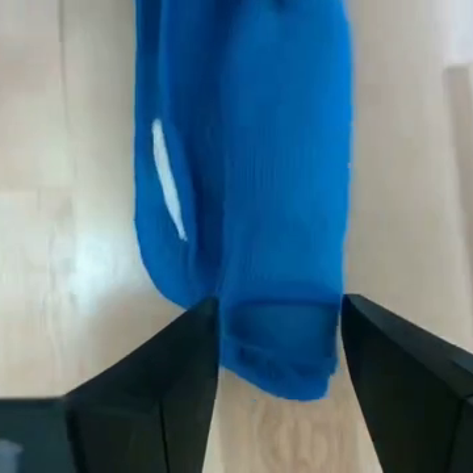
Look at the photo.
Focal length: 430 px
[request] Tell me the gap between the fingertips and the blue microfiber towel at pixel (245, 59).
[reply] 0.071 m.
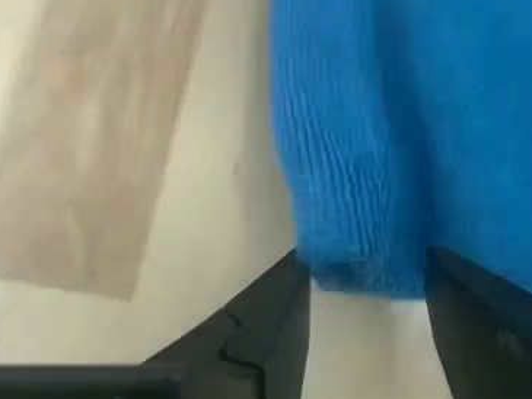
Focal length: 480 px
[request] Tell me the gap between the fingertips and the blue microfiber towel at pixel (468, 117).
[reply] 0.052 m.
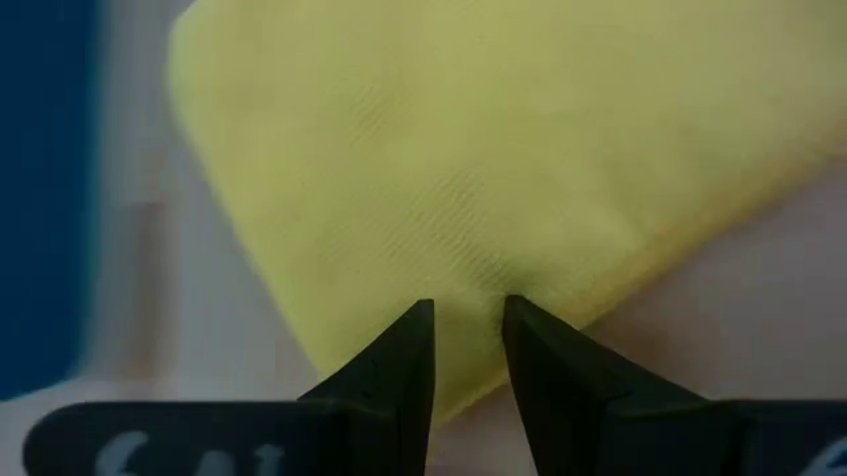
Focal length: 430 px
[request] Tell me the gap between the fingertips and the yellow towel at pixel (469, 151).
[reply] 0.044 m.
